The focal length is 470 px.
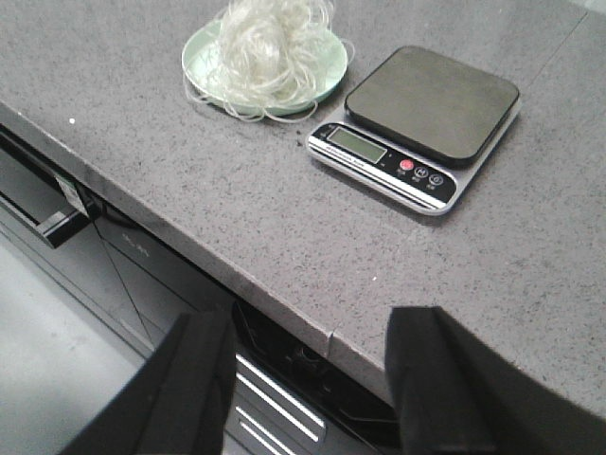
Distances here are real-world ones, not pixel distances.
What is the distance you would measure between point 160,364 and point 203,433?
0.060 feet

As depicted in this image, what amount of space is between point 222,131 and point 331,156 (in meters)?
0.12

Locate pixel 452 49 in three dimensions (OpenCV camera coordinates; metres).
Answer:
(0.190, -0.208, 0.587)

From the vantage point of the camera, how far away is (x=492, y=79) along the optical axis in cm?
48.3

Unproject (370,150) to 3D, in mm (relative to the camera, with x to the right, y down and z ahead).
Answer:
(65, -61, 431)

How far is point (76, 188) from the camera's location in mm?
533

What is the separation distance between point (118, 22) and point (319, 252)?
0.43 meters

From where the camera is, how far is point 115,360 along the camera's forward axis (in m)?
1.22

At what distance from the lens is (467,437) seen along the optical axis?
74 mm

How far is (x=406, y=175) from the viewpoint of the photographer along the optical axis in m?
0.41

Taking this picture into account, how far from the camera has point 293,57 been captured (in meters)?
0.47

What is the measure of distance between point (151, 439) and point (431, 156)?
0.39 metres

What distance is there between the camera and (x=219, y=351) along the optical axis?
9.6 centimetres

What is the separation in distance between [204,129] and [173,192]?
0.09 metres

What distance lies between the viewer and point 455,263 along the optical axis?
0.38 m

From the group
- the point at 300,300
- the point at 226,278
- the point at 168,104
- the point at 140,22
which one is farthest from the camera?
the point at 140,22

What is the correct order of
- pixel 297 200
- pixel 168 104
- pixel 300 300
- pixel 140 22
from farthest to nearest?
pixel 140 22, pixel 168 104, pixel 297 200, pixel 300 300

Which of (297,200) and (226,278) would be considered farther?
(297,200)

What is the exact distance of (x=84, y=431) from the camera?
0.241 feet

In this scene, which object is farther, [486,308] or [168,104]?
[168,104]

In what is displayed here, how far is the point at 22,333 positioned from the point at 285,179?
1167mm

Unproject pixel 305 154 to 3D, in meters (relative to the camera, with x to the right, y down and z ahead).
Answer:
(0.005, -0.061, 0.456)

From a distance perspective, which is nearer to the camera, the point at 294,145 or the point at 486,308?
the point at 486,308
